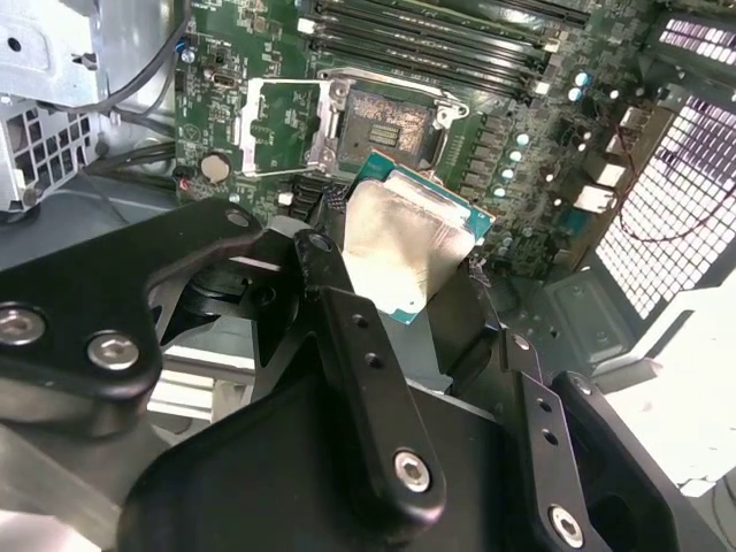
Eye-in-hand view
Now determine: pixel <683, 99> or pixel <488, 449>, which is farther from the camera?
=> Pixel <683, 99>.
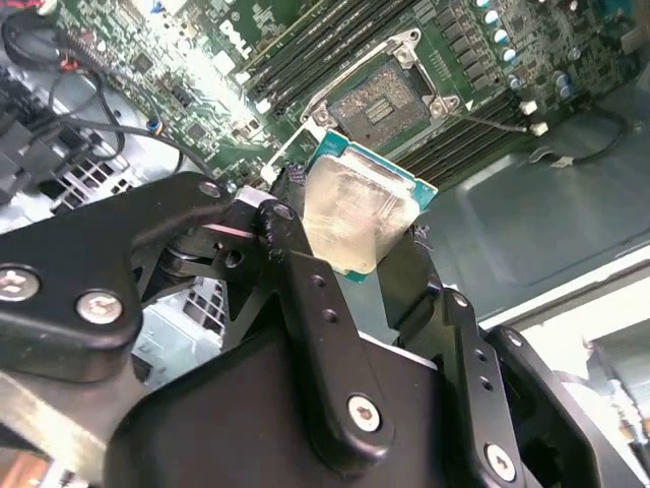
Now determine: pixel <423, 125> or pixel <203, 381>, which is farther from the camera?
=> Pixel <423, 125>.
